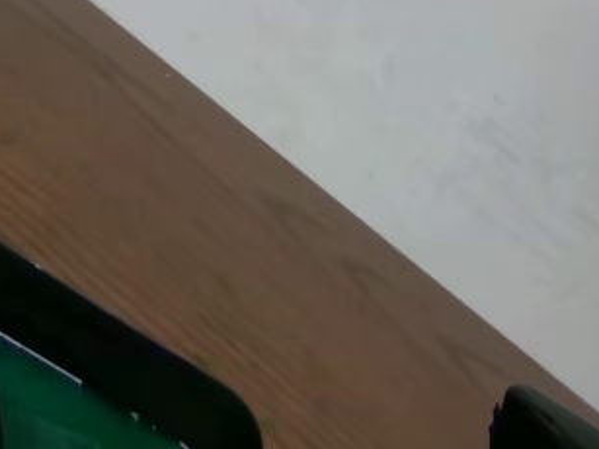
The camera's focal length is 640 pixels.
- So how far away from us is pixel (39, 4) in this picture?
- Approximately 530 mm.
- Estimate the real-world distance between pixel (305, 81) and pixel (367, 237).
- Approximately 160 mm.
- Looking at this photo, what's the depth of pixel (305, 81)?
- Approximately 590 mm.
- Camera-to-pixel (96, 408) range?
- Approximately 285 mm.
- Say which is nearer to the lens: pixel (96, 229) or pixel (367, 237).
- Pixel (96, 229).
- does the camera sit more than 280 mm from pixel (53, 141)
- Yep.
